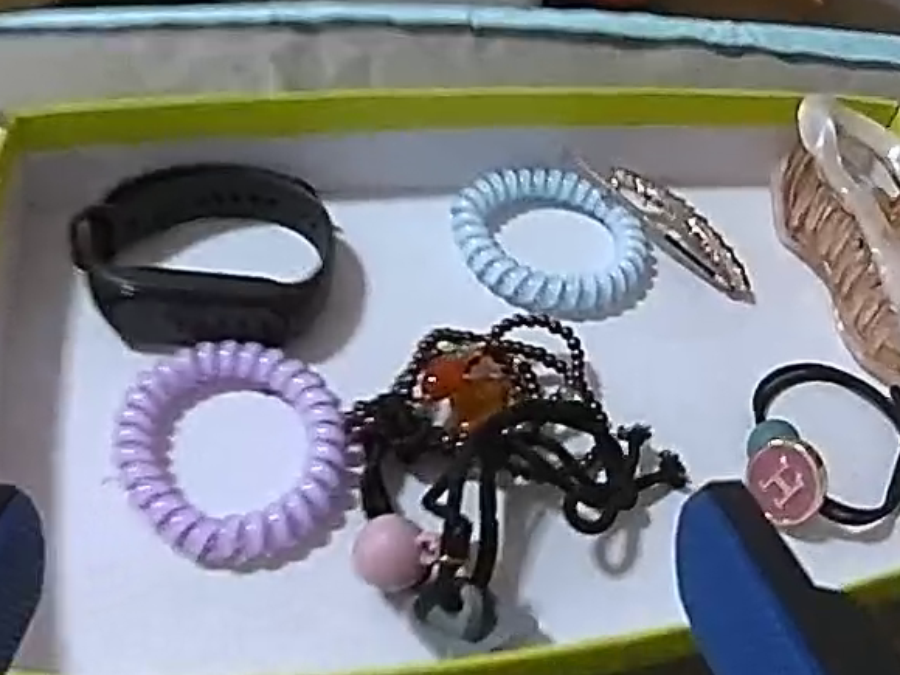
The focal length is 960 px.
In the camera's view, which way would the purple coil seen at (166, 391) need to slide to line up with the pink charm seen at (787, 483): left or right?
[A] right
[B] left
A
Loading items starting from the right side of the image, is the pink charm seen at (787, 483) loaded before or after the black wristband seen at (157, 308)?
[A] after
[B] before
B
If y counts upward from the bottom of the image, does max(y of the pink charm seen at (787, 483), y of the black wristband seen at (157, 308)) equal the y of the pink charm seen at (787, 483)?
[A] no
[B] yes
A
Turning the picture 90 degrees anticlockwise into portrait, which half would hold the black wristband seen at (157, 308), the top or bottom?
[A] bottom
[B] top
A
